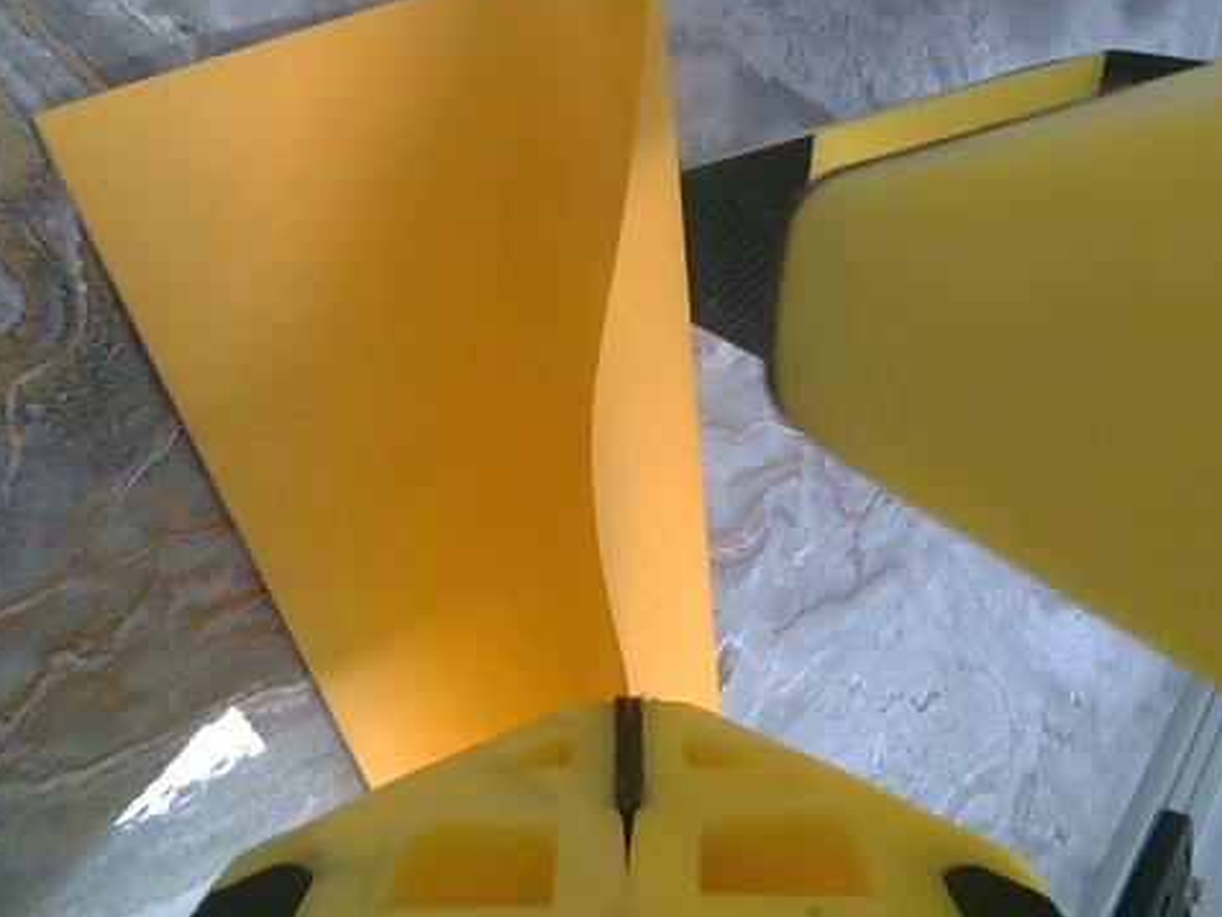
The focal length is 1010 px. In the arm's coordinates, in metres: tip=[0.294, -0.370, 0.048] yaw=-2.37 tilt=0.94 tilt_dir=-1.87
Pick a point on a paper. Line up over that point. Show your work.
Paper: pixel (395, 359)
Where the gripper would land: (426, 692)
Gap right in the picture ~ -0.005 m
Gap up in the picture ~ 0.037 m
Picture right, in the arm's axes = (cos(yaw), sin(yaw)) = (cos(-2.37), sin(-2.37)) = (-0.717, -0.697)
Picture up, in the arm's axes = (-sin(yaw), cos(yaw)) = (0.697, -0.717)
Move = gap right * picture right + gap up * picture up = -0.005 * (-0.717, -0.697) + 0.037 * (0.697, -0.717) = (0.029, -0.023) m
New position = tip + move = (0.294, -0.370) + (0.029, -0.023) = (0.323, -0.393) m
Distance to move = sqrt(0.029**2 + (-0.023)**2) = 0.037 m
Lined up before the move (within 0.02 m)? 0.037 >= 0.02, so no
